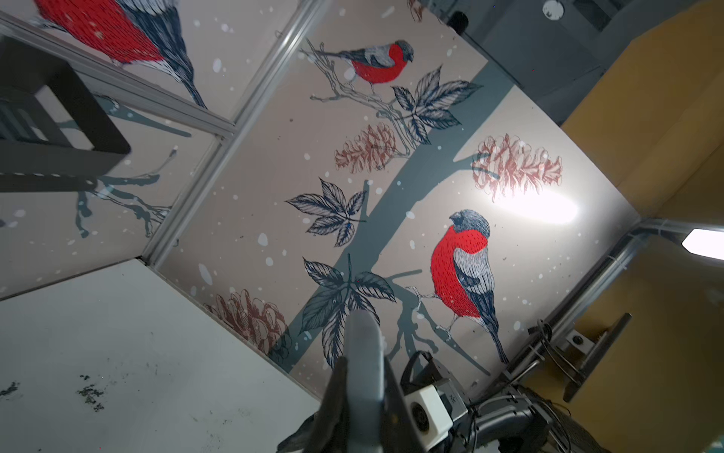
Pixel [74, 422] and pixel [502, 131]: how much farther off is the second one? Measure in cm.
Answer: 26.9
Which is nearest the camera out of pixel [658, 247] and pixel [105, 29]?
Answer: pixel [105, 29]
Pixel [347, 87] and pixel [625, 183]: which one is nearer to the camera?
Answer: pixel [347, 87]
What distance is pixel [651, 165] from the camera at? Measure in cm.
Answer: 81.3
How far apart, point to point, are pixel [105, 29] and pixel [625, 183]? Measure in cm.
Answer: 133.1
